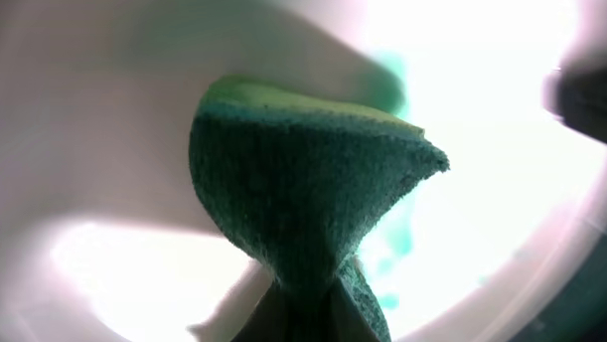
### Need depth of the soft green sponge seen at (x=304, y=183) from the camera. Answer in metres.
0.075

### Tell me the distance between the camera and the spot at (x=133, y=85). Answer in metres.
0.080

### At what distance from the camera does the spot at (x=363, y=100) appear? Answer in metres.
0.100

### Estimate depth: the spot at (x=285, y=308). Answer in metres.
0.072

